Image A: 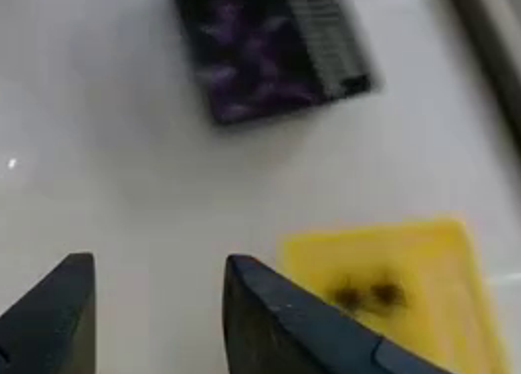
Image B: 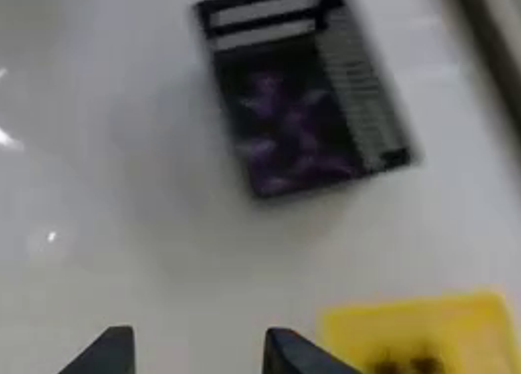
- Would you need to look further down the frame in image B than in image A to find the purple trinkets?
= yes
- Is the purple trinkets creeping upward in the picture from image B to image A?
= yes
